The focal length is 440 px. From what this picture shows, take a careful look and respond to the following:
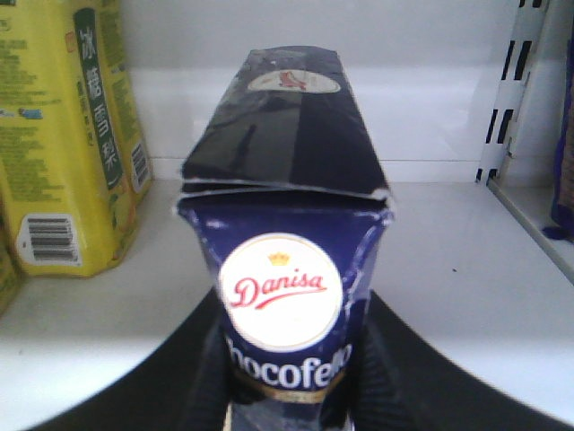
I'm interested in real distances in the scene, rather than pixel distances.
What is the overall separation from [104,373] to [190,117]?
200 millimetres

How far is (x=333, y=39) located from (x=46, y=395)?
0.871 ft

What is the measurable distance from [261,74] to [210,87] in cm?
16.8

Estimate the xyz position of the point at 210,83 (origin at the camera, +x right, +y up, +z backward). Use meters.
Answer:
(-0.056, 0.087, -0.324)

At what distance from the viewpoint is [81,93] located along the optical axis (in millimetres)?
217

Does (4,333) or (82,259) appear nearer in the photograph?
(4,333)

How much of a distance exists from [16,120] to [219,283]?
17.4 centimetres

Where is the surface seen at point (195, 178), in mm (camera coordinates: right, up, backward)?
(-19, 5, -91)

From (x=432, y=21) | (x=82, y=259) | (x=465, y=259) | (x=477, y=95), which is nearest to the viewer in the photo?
(x=82, y=259)

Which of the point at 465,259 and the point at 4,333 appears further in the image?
the point at 465,259

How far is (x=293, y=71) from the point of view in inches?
6.75

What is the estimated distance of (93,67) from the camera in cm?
23.1

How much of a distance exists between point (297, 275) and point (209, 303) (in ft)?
0.08

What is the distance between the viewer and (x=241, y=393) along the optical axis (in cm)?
10.3

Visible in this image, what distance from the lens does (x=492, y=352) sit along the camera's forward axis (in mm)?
206

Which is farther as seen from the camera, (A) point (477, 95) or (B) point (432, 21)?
(A) point (477, 95)

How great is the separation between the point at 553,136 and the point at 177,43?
28.5 centimetres

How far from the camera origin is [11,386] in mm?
189

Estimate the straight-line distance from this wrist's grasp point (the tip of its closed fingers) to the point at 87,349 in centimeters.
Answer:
13.3

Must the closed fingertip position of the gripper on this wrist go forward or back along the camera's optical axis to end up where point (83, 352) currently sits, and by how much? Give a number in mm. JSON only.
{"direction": "forward", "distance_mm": 86}

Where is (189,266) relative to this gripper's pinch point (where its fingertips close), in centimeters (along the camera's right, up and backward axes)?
(-5.8, -0.8, -14.3)

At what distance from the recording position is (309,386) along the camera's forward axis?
9.6 cm

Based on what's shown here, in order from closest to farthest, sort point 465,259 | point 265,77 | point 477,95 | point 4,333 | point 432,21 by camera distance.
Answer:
1. point 265,77
2. point 4,333
3. point 465,259
4. point 432,21
5. point 477,95

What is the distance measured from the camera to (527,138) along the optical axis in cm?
34.0

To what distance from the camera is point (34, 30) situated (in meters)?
0.19

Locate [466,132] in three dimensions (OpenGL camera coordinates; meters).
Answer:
(0.139, 0.054, -0.343)

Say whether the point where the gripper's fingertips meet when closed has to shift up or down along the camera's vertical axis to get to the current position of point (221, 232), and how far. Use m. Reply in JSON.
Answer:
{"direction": "up", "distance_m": 0.024}
